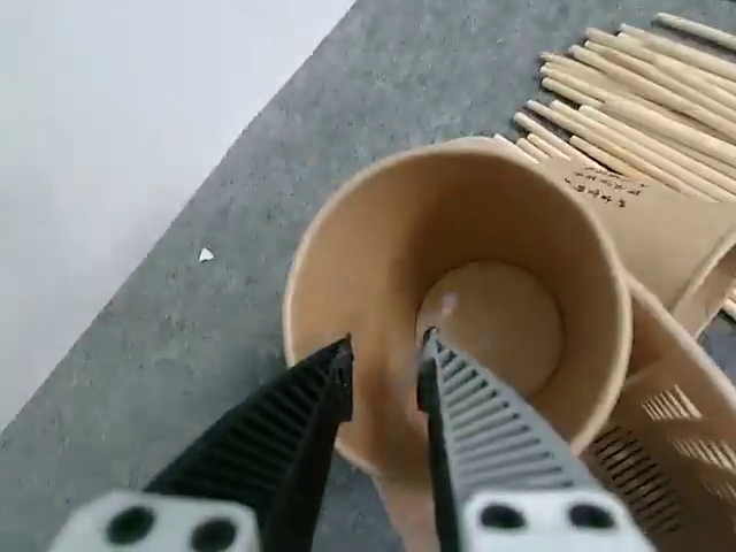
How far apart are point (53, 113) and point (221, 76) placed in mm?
105

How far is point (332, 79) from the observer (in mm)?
343

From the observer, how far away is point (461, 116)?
0.993 ft

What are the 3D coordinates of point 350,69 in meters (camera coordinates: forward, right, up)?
(0.340, -0.011, 0.135)

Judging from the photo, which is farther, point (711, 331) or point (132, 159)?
point (132, 159)

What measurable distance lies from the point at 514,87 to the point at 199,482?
0.902 feet

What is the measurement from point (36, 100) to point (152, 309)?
14.4cm

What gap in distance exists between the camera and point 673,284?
17.8cm

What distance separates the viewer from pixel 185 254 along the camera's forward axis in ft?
1.170

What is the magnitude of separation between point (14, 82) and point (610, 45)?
1.028 ft

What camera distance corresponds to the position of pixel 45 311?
36.2 centimetres

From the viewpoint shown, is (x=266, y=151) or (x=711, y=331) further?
(x=266, y=151)

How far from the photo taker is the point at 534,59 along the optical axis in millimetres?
294

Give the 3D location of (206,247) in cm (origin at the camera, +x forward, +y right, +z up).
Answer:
(35.1, -10.9, 1.9)

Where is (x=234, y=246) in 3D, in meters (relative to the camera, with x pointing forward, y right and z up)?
(0.342, -0.088, 0.019)

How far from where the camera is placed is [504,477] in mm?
82

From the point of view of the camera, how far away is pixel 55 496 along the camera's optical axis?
1.159ft

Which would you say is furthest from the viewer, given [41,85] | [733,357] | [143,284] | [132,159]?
[143,284]

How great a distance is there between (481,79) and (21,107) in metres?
0.253

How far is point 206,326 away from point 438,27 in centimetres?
23.8

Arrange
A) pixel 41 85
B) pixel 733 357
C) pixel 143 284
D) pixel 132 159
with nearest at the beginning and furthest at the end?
pixel 733 357 < pixel 41 85 < pixel 132 159 < pixel 143 284

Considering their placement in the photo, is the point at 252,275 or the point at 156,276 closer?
the point at 252,275

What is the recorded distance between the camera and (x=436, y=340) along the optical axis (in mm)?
122
